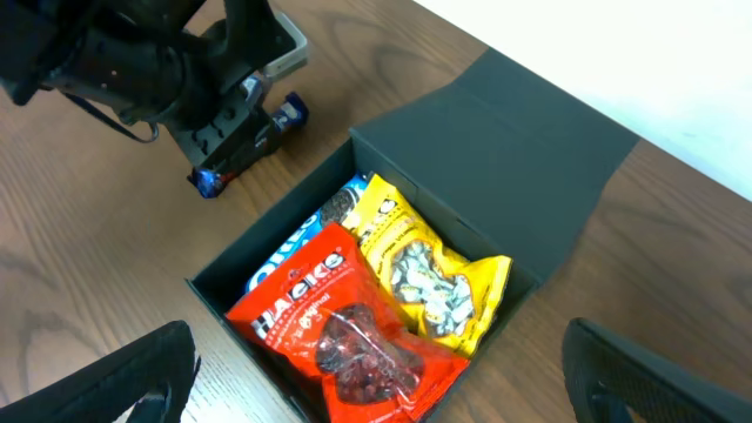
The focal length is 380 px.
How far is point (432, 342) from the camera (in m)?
0.285
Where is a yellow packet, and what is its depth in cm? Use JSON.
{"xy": [444, 288], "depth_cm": 30.5}
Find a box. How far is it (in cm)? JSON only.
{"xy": [499, 154], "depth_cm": 37.2}
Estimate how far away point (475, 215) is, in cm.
30.4
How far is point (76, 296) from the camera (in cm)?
36.8
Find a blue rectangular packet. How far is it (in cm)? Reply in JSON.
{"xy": [337, 206], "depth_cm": 34.5}
